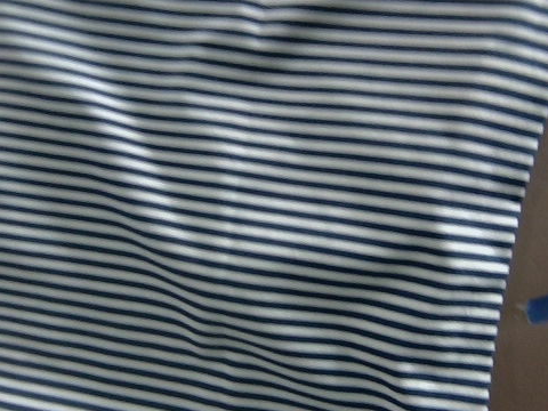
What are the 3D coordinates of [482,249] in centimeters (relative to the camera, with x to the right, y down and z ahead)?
(8.8, 1.9, 21.9)

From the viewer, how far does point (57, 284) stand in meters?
0.244

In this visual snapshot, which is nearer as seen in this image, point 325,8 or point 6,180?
point 325,8

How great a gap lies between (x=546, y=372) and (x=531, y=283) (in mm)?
38

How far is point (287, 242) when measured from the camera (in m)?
0.225

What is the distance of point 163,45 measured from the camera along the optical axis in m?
0.238

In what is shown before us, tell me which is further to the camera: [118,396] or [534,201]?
[118,396]

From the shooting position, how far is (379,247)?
0.724ft

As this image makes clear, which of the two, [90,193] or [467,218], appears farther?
[90,193]

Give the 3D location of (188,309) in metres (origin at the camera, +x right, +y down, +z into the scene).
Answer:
(-0.038, 0.047, 0.235)

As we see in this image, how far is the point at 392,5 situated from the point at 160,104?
4.29 inches

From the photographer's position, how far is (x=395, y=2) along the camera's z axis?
22.3 centimetres

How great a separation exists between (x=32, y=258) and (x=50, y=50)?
9.5cm

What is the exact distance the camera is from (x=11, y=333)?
0.247 metres

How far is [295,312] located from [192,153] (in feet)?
0.272

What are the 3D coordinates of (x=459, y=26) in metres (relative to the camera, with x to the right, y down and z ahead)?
(0.077, -0.074, 0.218)

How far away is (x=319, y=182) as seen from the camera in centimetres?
22.7

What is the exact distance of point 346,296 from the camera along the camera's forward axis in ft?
0.740

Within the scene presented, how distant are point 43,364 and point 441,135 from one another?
0.205 metres

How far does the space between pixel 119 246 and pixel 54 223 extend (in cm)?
3.2

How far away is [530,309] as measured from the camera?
0.217 metres
